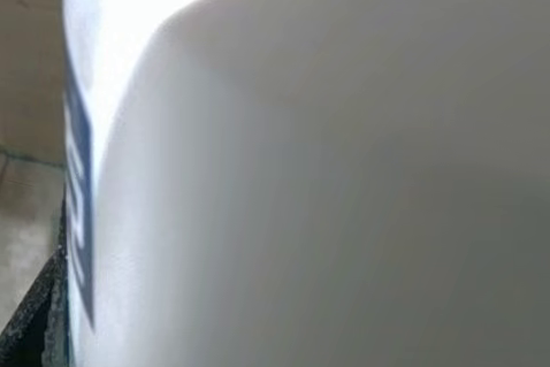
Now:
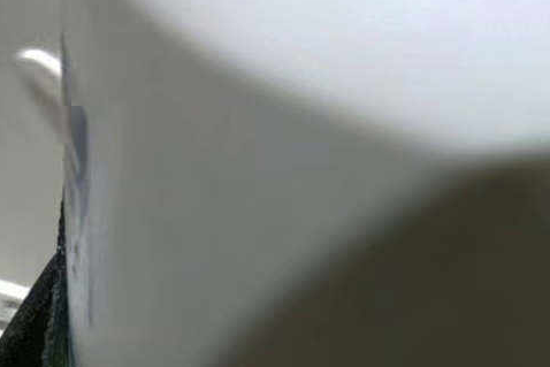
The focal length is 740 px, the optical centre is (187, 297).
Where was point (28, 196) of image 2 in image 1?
out of view
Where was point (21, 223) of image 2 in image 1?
out of view
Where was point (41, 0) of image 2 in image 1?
out of view
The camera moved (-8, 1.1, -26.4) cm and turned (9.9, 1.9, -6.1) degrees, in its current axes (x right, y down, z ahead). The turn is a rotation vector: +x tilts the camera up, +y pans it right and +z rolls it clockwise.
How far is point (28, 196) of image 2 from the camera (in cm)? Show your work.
Same point in image 1: out of view, so can't triangulate
Depth ≈ 36.7 cm
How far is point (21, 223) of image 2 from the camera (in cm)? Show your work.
Same point in image 1: out of view, so can't triangulate
Depth ≈ 38.4 cm
